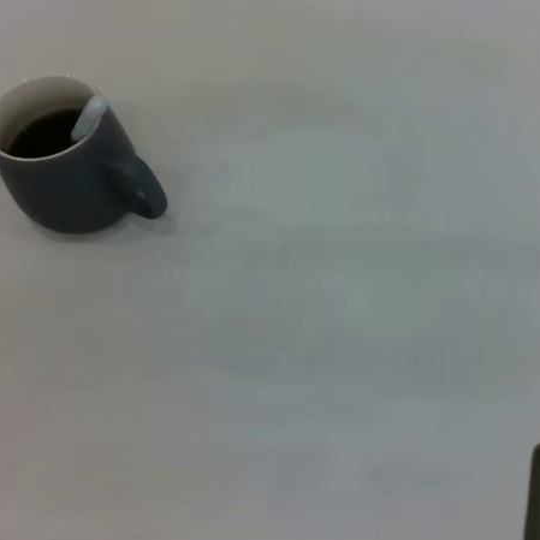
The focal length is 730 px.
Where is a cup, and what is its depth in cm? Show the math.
Position in the image: (61, 187)
Opposite edges: (14, 199), (122, 129)
Apparent size = sqrt((122 - 14)^2 + (199 - 129)^2) = 129 px
Actual size: about 10.7 cm
Distance from the camera = focal length * actual size / apparent size = 730 * 10.7 / 129 = 60.6 cm
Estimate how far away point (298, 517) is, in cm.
52.0
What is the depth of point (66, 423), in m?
0.55
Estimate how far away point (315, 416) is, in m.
0.56
